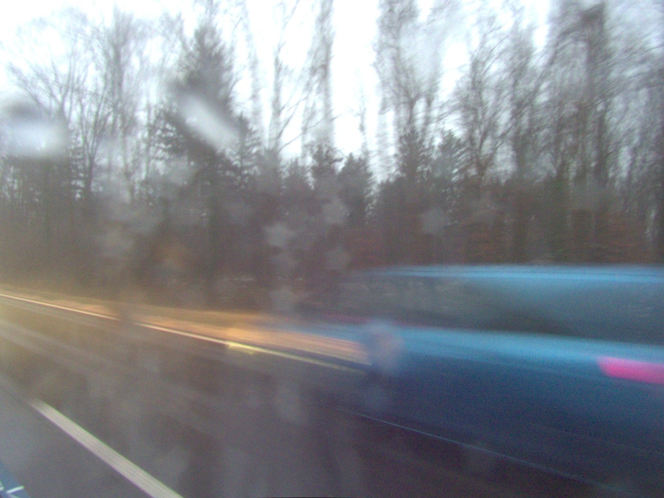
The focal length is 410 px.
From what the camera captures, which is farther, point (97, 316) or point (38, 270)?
point (38, 270)

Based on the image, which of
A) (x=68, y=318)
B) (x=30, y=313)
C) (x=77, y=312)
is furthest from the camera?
(x=77, y=312)

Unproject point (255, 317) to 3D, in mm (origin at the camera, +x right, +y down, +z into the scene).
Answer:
(-2912, 2514, 15590)

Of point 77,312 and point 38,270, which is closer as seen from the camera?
point 77,312

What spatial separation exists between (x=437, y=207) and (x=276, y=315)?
7021 mm

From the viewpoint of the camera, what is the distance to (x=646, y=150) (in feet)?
106

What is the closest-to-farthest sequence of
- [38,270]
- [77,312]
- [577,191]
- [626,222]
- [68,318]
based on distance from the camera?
[68,318], [77,312], [577,191], [626,222], [38,270]

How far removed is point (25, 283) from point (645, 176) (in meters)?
44.7

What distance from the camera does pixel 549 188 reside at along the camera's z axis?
19612mm

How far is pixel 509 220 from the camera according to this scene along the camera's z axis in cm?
1498

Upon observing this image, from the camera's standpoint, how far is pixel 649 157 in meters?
28.0

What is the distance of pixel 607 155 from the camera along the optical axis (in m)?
28.6

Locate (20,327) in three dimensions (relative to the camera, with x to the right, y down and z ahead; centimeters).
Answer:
(-686, 169, 878)

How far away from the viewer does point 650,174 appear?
28.0 meters

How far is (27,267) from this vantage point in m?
37.5

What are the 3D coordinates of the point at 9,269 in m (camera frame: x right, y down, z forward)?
(-30.87, 1.93, 38.06)

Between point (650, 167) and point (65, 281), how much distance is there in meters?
44.0

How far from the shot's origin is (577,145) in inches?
528

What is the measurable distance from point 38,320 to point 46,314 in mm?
1671

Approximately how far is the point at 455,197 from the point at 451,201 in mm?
571

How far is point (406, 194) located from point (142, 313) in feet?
42.2

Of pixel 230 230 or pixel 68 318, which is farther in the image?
pixel 230 230

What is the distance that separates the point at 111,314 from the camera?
1171 centimetres
